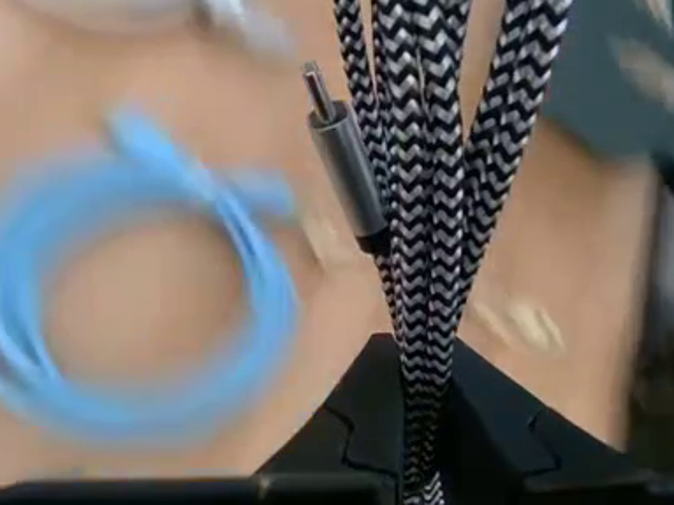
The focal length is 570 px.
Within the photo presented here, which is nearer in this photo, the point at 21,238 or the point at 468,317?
the point at 21,238

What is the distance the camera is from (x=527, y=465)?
0.06 metres

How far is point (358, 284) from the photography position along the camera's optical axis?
34.0cm

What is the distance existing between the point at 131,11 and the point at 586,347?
370 mm

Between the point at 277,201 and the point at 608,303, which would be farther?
the point at 608,303

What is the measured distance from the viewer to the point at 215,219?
0.32 metres

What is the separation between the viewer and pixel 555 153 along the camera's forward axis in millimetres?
455

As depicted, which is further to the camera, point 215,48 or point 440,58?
point 215,48

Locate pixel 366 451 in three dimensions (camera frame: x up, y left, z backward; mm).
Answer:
(-22, -3, -64)

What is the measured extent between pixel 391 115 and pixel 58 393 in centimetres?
23.8

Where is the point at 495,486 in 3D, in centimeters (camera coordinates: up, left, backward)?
(-2.7, -1.8, -6.4)

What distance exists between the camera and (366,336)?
1.085 feet

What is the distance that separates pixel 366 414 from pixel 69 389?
0.745 ft

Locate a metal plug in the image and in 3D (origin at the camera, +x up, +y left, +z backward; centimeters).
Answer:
[345, 169], at (1.3, -0.1, -9.0)

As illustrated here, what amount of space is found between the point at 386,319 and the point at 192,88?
180 mm

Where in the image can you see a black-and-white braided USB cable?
[447,127]

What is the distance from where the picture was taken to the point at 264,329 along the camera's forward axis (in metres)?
0.30

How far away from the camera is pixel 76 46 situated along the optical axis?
32.5 cm

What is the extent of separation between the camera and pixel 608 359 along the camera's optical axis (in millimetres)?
396
